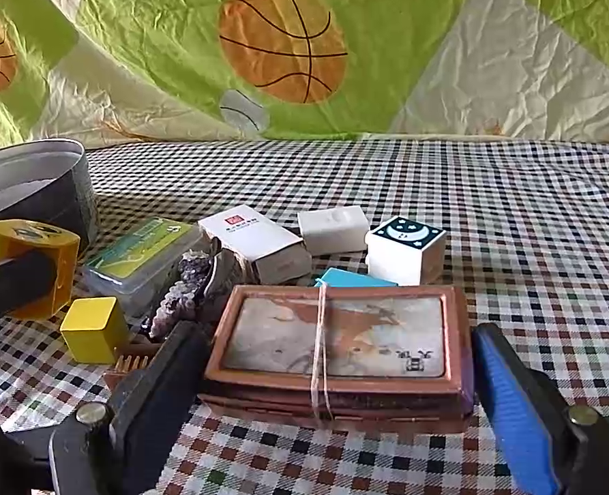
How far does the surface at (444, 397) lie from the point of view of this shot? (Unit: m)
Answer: 0.092
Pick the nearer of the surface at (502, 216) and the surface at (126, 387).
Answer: surface at (126, 387)
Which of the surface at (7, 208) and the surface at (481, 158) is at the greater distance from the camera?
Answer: surface at (481, 158)
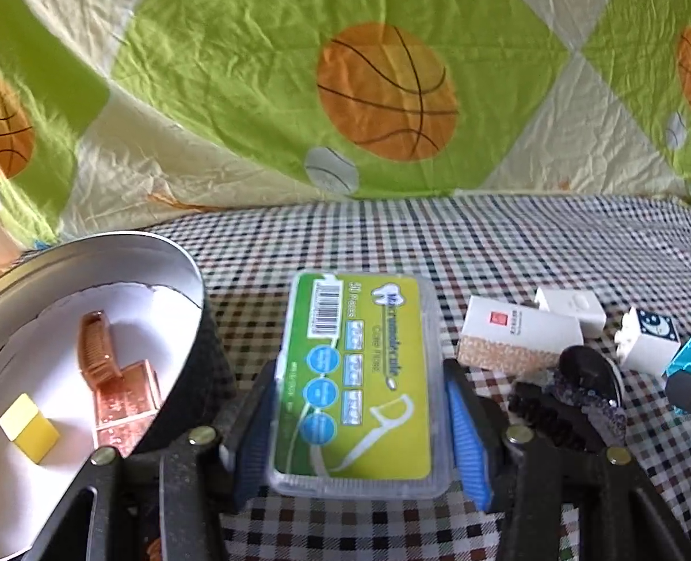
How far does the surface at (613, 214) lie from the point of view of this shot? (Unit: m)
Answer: 0.371
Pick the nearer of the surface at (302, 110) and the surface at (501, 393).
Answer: surface at (501, 393)
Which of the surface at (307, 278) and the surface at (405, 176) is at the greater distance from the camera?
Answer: surface at (405, 176)
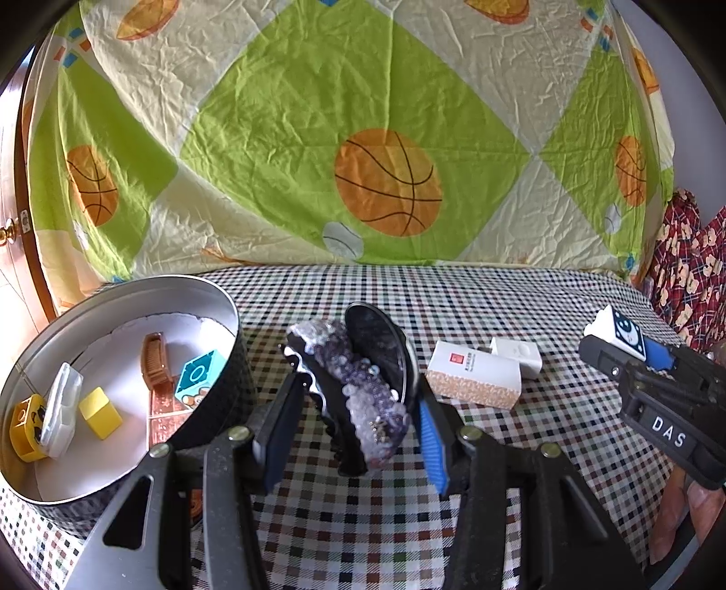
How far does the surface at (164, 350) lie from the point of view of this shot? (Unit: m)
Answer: 0.195
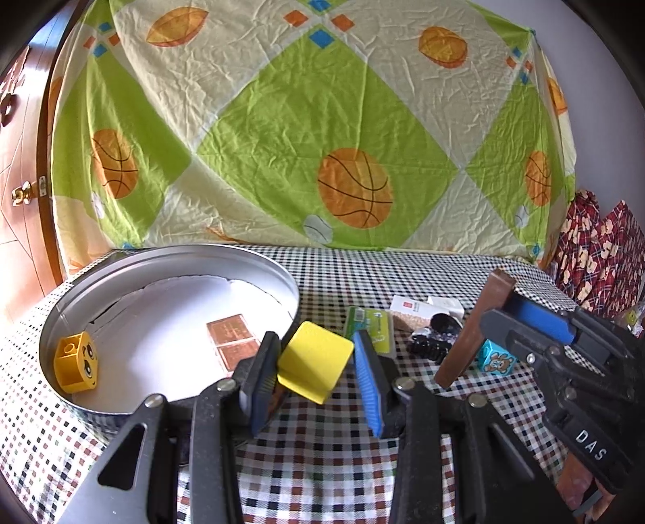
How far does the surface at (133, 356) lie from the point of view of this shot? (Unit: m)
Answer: 0.189
